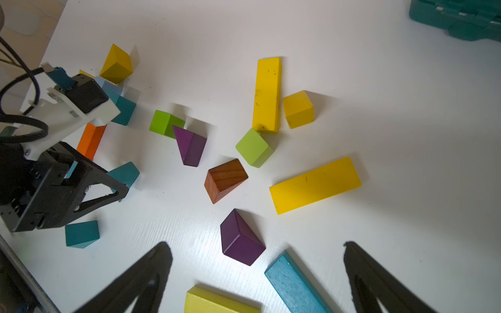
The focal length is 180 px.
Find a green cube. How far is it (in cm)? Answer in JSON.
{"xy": [253, 147], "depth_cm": 19.7}
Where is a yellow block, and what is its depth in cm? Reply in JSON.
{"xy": [334, 178], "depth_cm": 18.1}
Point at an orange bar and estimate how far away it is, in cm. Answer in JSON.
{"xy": [93, 133], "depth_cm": 31.2}
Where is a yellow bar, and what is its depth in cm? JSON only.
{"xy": [204, 301], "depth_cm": 20.2}
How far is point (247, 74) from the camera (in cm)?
25.0
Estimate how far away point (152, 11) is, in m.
0.34
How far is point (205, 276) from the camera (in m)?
0.22
